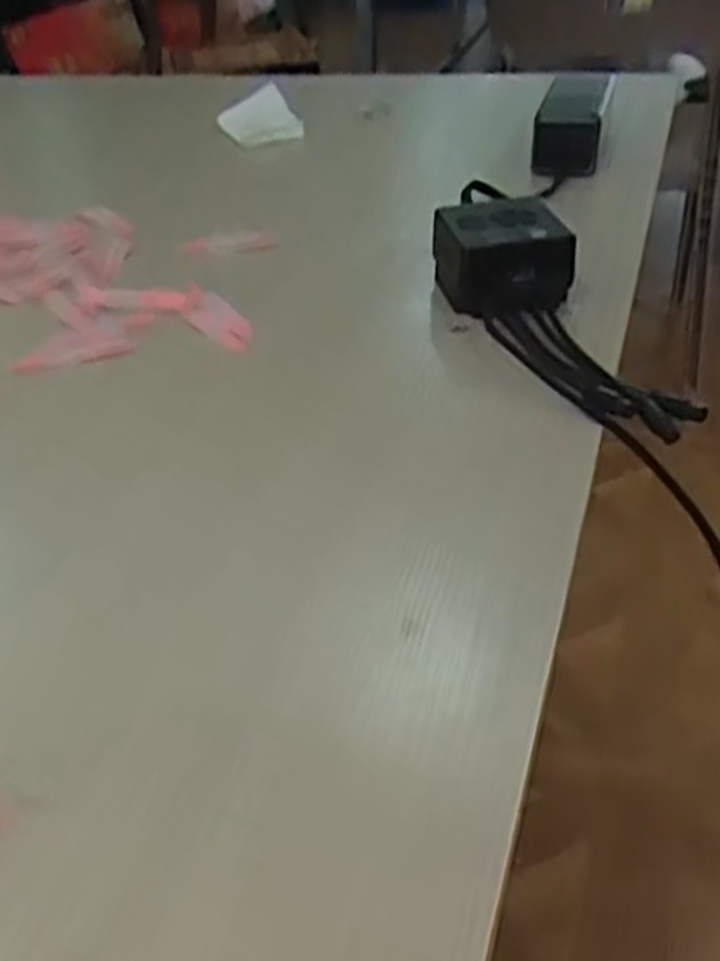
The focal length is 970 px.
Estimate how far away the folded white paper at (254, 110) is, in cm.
108.8
